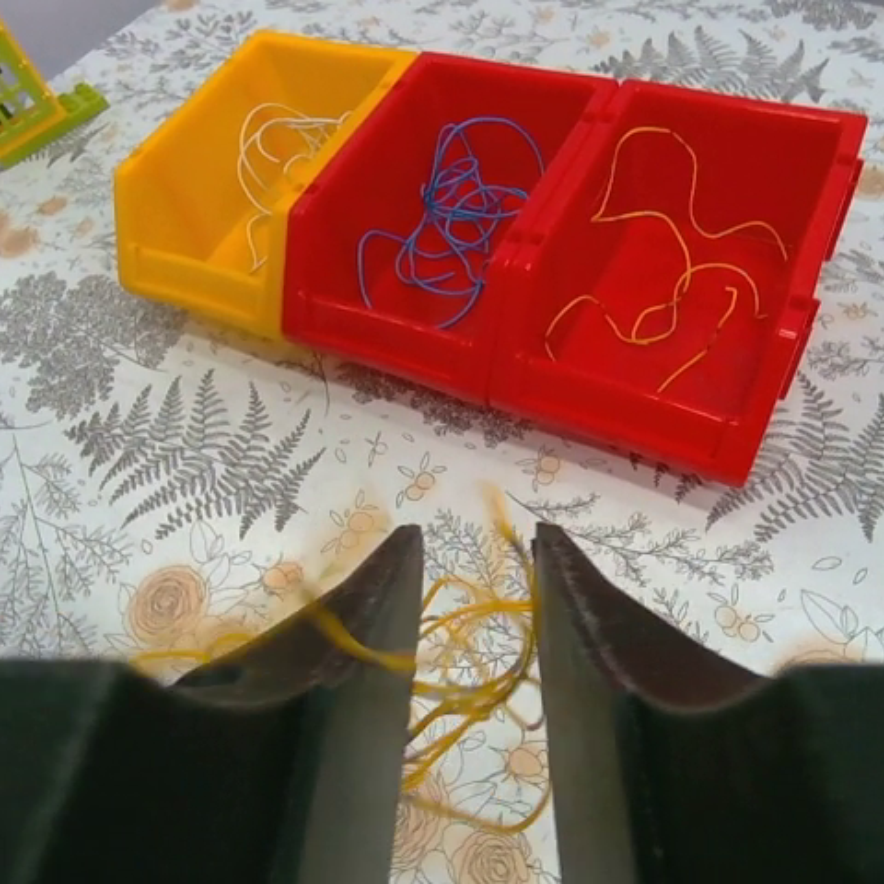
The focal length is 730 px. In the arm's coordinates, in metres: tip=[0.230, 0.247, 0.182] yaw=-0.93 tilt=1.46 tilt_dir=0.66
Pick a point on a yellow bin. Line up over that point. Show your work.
Yellow bin: at (185, 212)
Going straight down, the gripper lands at: (547, 727)
Error right in the image ≈ -0.201 m
Error up in the image ≈ 0.291 m
Image right, in the arm's axes = (cos(yaw), sin(yaw)) = (cos(-0.93), sin(-0.93)) = (0.598, -0.802)
Image up, in the arm's axes = (-sin(yaw), cos(yaw)) = (0.802, 0.598)
Move = error right × image right + error up × image up = -0.201 × (0.598, -0.802) + 0.291 × (0.802, 0.598) = (0.113, 0.335) m
Target = tip + move = (0.230, 0.247) + (0.113, 0.335) = (0.343, 0.582) m
Distance to move = √(0.113² + 0.335²) = 0.354 m
Lined up already (within 0.02 m)? 0.354 ≥ 0.02, so no
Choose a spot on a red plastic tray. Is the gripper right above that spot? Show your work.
Red plastic tray: at (779, 164)
Going straight down, the gripper lands at: (547, 727)
Error right in the image ≈ 0.132 m
Error up in the image ≈ 0.249 m
Image right, in the arm's axes = (cos(yaw), sin(yaw)) = (cos(-0.93), sin(-0.93)) = (0.598, -0.802)
Image up, in the arm's axes = (-sin(yaw), cos(yaw)) = (0.802, 0.598)
Move = error right × image right + error up × image up = 0.132 × (0.598, -0.802) + 0.249 × (0.802, 0.598) = (0.279, 0.043) m
Target = tip + move = (0.230, 0.247) + (0.279, 0.043) = (0.509, 0.290) m
Distance to move = √(0.279² + 0.043²) = 0.282 m
Lined up (within 0.02 m)? 0.282 ≥ 0.02, so no
